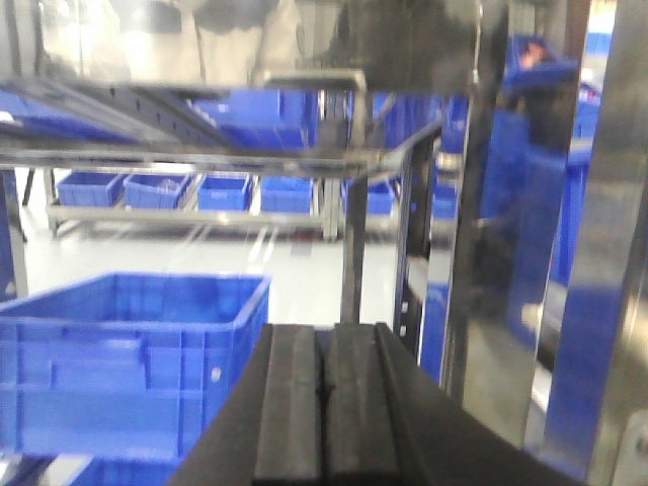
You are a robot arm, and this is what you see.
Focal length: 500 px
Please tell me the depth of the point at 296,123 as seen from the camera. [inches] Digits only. 25.7
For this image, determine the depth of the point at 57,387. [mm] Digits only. 582
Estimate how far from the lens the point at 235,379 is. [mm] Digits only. 647
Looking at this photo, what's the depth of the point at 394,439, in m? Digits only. 0.078
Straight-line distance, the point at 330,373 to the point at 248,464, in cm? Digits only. 2.8
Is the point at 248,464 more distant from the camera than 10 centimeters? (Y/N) N
